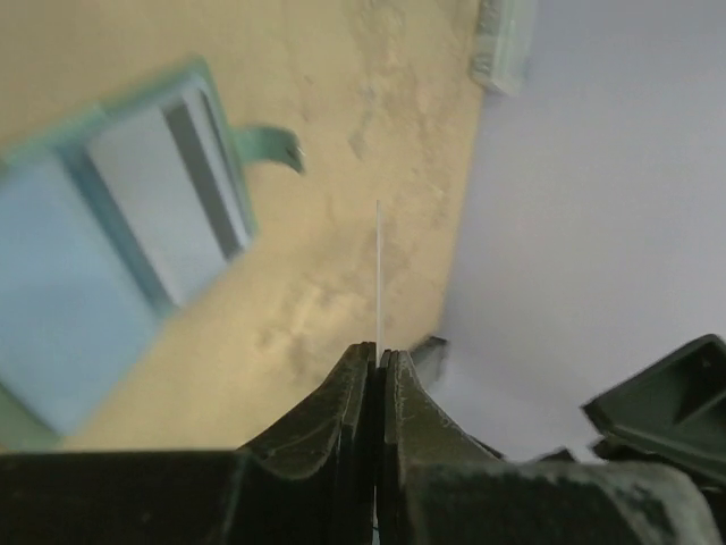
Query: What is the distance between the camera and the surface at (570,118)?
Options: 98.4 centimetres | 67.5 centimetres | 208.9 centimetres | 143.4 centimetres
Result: 67.5 centimetres
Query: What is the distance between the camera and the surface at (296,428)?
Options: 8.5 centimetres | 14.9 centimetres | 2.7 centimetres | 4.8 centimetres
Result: 8.5 centimetres
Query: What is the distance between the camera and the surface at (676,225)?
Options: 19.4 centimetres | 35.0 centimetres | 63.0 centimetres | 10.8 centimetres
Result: 63.0 centimetres
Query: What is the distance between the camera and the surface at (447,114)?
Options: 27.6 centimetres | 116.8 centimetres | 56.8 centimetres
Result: 56.8 centimetres
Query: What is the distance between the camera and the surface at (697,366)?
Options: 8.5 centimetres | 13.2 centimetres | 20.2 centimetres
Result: 20.2 centimetres
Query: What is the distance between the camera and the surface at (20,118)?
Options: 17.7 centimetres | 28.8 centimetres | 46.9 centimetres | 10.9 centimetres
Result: 17.7 centimetres
